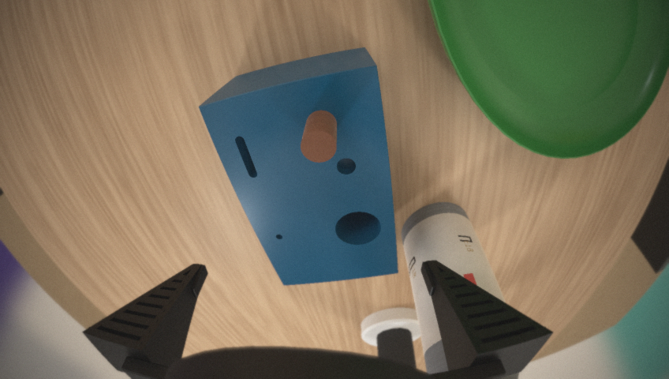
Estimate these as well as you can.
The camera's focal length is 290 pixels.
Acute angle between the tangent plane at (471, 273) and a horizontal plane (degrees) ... 90
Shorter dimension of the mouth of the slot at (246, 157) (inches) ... 0.2
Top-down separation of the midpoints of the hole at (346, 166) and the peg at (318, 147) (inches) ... 1.0
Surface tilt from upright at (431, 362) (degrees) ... 0
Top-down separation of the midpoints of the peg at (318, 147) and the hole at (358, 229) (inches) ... 2.8
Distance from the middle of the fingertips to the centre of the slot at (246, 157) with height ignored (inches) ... 1.8
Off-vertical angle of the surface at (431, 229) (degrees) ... 0
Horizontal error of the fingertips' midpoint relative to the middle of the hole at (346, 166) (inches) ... 0.9
